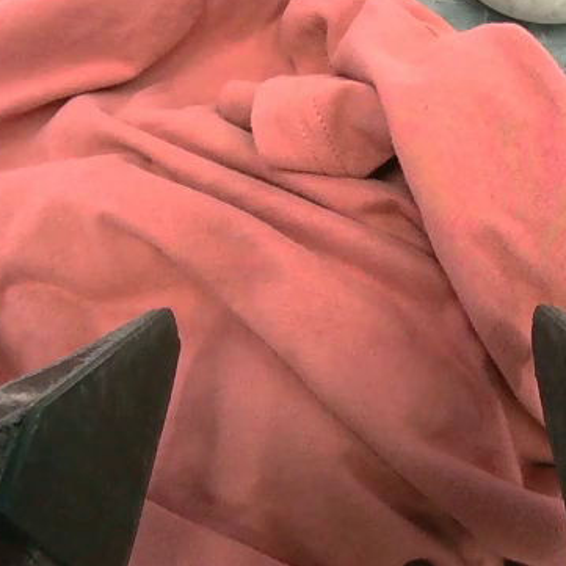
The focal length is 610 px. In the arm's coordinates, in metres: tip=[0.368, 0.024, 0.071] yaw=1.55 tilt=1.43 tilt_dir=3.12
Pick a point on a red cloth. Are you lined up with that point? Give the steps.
Red cloth: at (141, 121)
Where the gripper would land if lowered vertically: (352, 337)
Gap right in the picture ≈ -0.074 m
Gap up in the picture ≈ 0.085 m
Picture right, in the arm's axes = (cos(yaw), sin(yaw)) = (cos(1.55), sin(1.55)) = (0.021, 1.000)
Picture up, in the arm's axes = (-sin(yaw), cos(yaw)) = (-1.000, 0.021)
Move = gap right × picture right + gap up × picture up = -0.074 × (0.021, 1.000) + 0.085 × (-1.000, 0.021) = (-0.087, -0.072) m
New position = tip + move = (0.368, 0.024) + (-0.087, -0.072) = (0.281, -0.048) m
Distance to move = √((-0.087)² + (-0.072)²) = 0.113 m
Lined up (within 0.02 m)? 0.113 ≥ 0.02, so no
